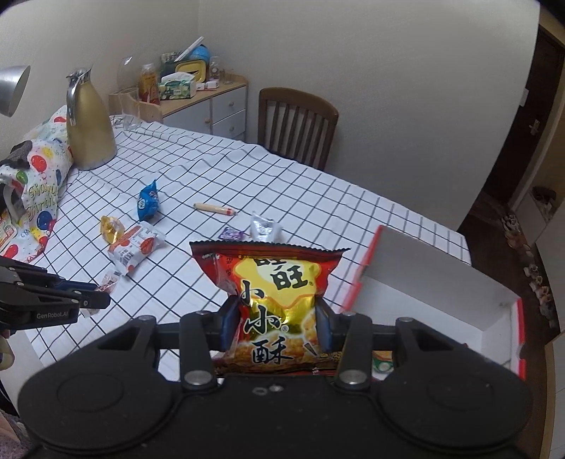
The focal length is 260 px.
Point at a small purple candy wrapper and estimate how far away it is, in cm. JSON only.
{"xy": [230, 233], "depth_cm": 46.1}
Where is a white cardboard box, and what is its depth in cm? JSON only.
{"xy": [403, 278], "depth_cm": 39.0}
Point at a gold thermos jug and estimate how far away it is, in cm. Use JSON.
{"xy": [89, 126], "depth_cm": 52.1}
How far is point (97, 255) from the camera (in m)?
0.40
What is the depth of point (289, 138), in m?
1.28
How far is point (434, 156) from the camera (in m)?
1.04
